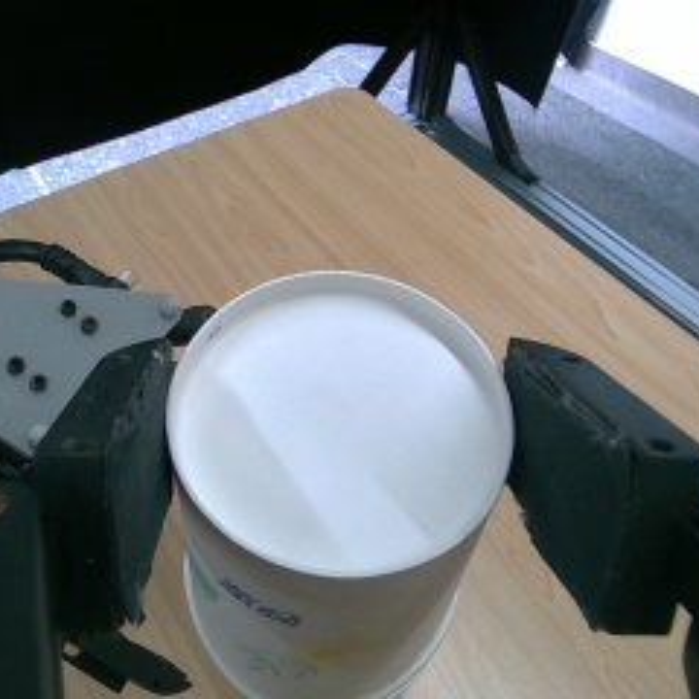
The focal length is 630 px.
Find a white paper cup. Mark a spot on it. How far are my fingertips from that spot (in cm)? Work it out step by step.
Where the fingertips would meet: pixel (330, 397), depth ≈ 11.2 cm
White paper cup: pixel (339, 423), depth ≈ 9.2 cm
Forward = object depth - fingertip depth = 9.2 - 11.2 = -2.0 cm
Right of the fingertips ≈ 0.0 cm
Down from the fingertips ≈ 0.2 cm
Straight-line distance = √(forward² + right² + down²) = √((-2.0)² + 0.0² + 0.2²) = 2.0 cm
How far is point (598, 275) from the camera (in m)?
0.475
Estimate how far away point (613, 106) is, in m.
1.710
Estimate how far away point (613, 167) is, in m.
1.551
